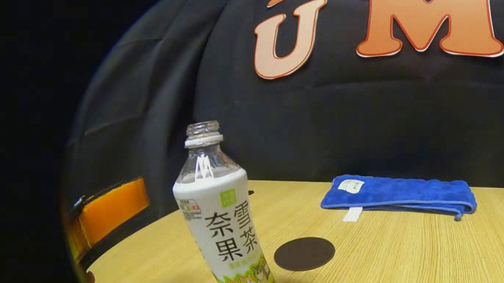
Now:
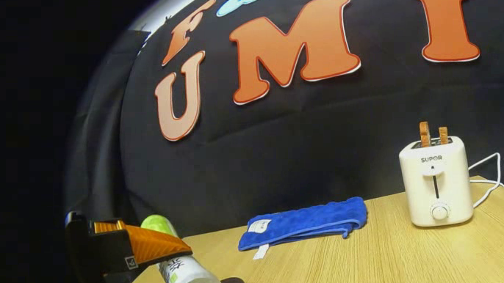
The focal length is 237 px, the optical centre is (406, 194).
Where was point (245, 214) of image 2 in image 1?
[332, 170]
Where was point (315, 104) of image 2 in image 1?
[446, 77]
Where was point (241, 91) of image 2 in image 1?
[367, 44]
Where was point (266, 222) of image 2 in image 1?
[359, 183]
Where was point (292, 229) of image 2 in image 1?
[395, 198]
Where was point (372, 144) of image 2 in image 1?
[488, 132]
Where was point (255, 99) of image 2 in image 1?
[382, 55]
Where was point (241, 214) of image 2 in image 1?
[326, 170]
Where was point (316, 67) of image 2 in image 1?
[457, 42]
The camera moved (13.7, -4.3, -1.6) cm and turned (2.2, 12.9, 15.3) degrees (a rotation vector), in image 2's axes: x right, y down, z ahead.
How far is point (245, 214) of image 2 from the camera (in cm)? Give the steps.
Match in image 1: (332, 170)
Lens distortion: too large to triangulate
Depth ≈ 63.2 cm
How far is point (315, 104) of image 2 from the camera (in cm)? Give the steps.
Match in image 1: (446, 77)
Lens distortion: too large to triangulate
Depth ≈ 54.5 cm
